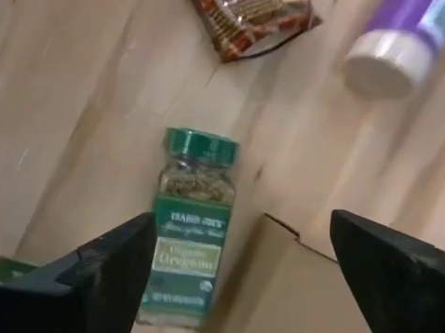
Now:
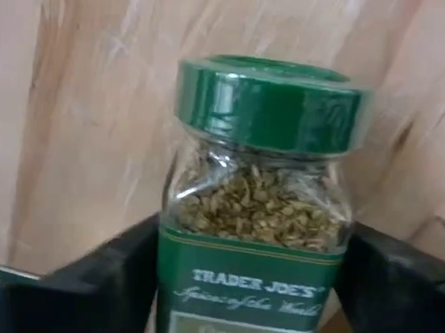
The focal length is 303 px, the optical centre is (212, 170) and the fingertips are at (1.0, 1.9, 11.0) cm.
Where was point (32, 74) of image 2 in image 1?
[73, 131]
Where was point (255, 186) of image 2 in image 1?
[197, 178]
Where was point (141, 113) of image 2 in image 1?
[133, 154]
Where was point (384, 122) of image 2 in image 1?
[249, 166]
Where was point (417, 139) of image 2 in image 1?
[264, 176]
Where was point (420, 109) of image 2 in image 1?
[265, 163]
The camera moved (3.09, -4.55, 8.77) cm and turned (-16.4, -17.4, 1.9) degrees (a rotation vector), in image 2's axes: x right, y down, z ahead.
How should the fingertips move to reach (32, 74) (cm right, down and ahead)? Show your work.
Match in image 1: (73, 131)
Lens distortion: small
Corrected for the turn = (73, 131) rotated by (16.4, 17.4, -1.9) degrees = (165, 47)
Parallax in x = 165 − 32 = 133 px
Pixels from centre = 165 − 212 = -47 px
Depth = (focal length × move right − pixels from centre × move ahead) / parallax = (303 × 3.09 − (-47) × 8.77) / 133 = (936.27 − (-412.19)) / 133 = 1348.46 / 133 = 10.1 cm
Right of the camera = (x − centre x) × depth / focal length = (32 − 212) × 10.1 / 303 = -6.0 cm
Down from the camera = (y − centre y) × depth / focal length = (74 − 170) × 10.1 / 303 = -3.2 cm
From the fingertips = (right, down, depth) − fingertips = (-6.0, -3.2, 10.1) − (1.0, 1.9, 11.0) = (-7.0, -5.1, -0.9) cm
Between the fingers? no
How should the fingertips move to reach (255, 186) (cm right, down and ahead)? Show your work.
Match in image 1: (197, 178)
Lens distortion: small
Corrected for the turn = (197, 178) rotated by (16.4, 17.4, -1.9) degrees = (291, 86)
Parallax in y = 86 − 186 = -100 px
Pixels from centre = 86 − 170 = -84 px
Depth = (focal length × move down − pixels from centre × move ahead) / parallax = (303 × (-4.55) − (-84) × 8.77) / (-100) = (-1378.65 − (-736.68)) / (-100) = -641.97 / (-100) = 6.4 cm
Right of the camera = (x − centre x) × depth / focal length = (255 − 212) × 6.4 / 303 = 0.9 cm
Down from the camera = (y − centre y) × depth / focal length = (186 − 170) × 6.4 / 303 = 0.3 cm
From the fingertips = (right, down, depth) − fingertips = (0.9, 0.3, 6.4) − (1.0, 1.9, 11.0) = (-0.1, -1.6, -4.6) cm
Between the fingers? no
